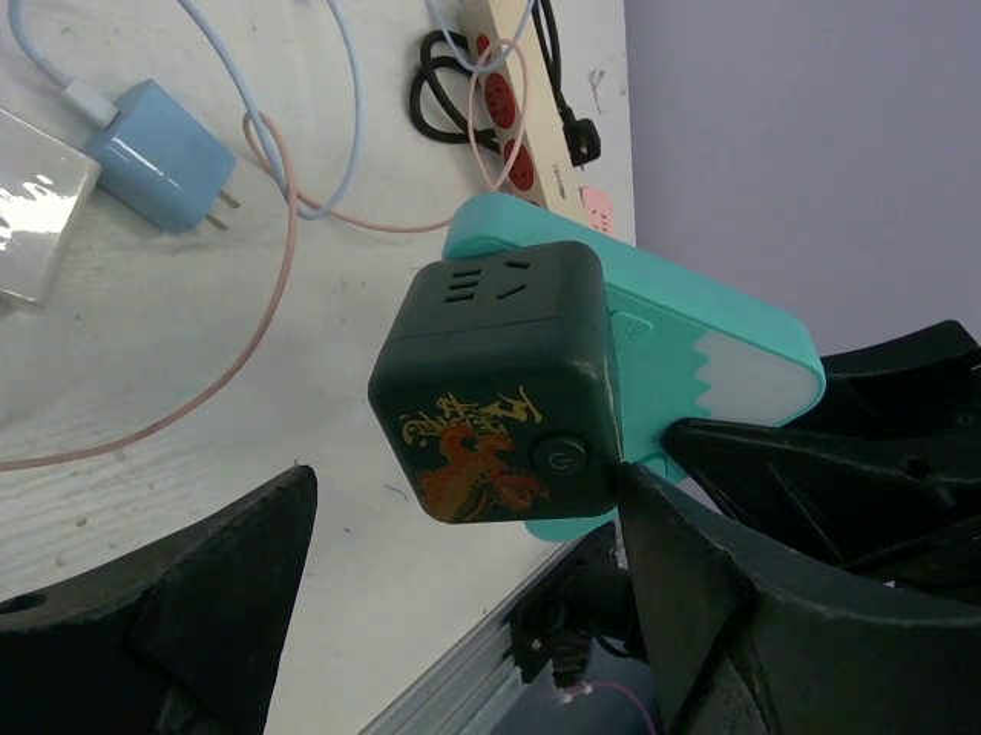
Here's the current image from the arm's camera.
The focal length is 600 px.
Does the socket fit in 0.02 m of space side to side?
a) No
b) Yes
a) No
